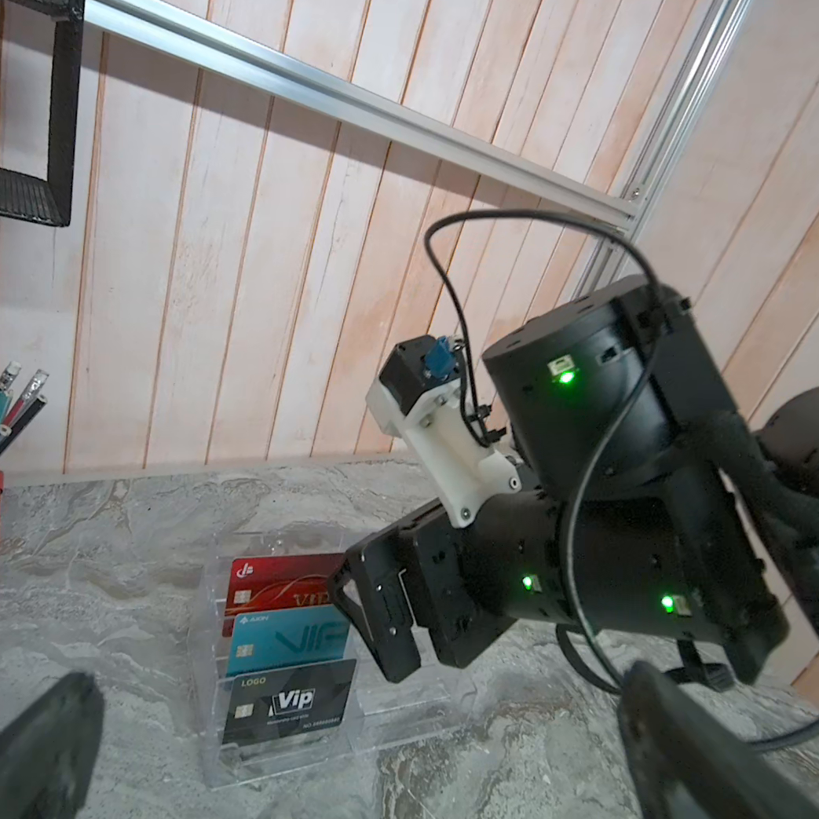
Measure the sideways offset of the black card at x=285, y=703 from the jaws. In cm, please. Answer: 4.7 to the left
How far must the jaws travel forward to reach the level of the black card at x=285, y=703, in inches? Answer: 6.1
